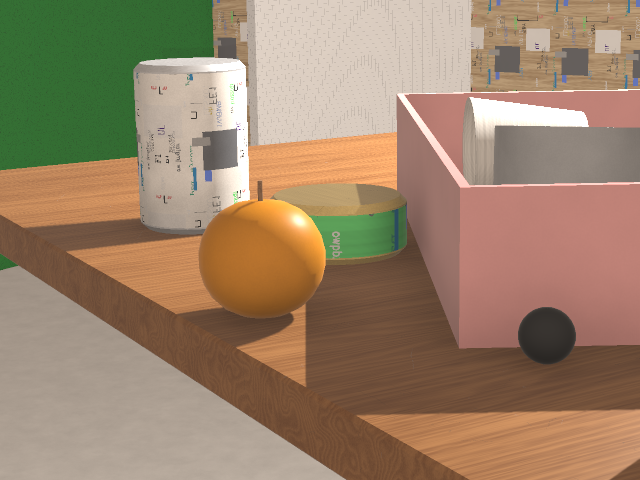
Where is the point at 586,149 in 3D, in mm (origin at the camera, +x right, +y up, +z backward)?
(151, 51, -730)

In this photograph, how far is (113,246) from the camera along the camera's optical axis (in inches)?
32.02

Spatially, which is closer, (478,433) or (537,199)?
(478,433)

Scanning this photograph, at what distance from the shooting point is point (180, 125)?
825mm

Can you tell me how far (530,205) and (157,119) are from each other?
0.33 meters

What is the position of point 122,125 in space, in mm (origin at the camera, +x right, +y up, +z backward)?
(-789, 457, -5146)

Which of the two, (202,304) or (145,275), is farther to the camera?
(145,275)

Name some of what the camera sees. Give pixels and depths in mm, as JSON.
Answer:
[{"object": "ball", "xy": [546, 335], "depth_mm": 553}, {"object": "can", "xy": [353, 219], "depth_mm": 745}]

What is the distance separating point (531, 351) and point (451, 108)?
1.417ft

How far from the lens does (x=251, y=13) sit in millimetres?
3610

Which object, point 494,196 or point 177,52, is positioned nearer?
point 494,196

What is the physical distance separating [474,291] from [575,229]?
53mm

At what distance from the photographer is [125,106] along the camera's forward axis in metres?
5.15

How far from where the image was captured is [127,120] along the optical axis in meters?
5.17

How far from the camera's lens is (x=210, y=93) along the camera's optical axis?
0.82 meters

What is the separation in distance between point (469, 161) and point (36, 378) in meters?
2.75

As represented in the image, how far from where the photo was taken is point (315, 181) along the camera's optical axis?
1.03 m

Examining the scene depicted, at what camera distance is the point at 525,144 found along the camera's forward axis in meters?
0.74
